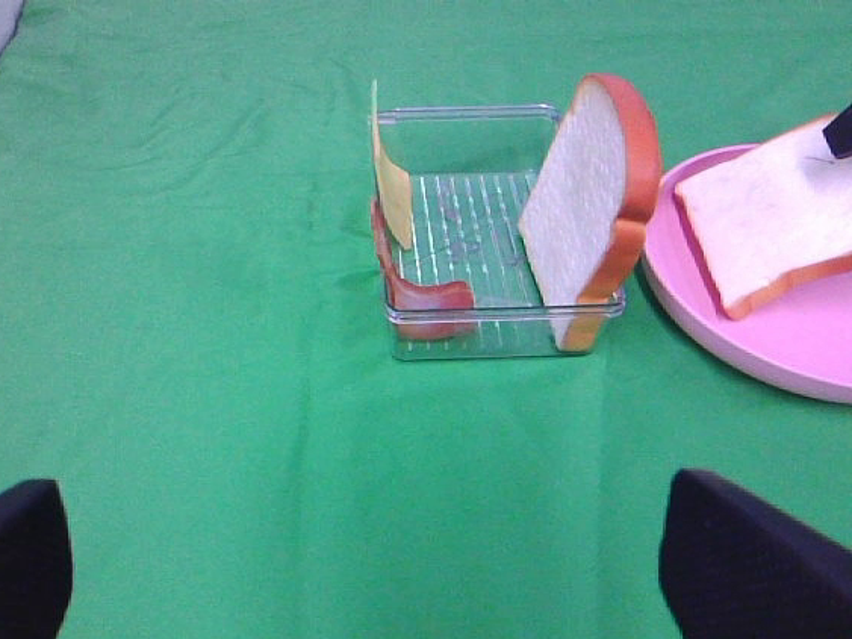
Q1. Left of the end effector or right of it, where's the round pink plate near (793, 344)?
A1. right

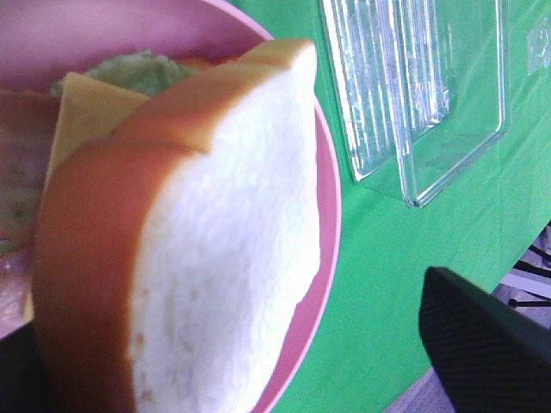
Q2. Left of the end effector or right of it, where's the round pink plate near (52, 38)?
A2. left

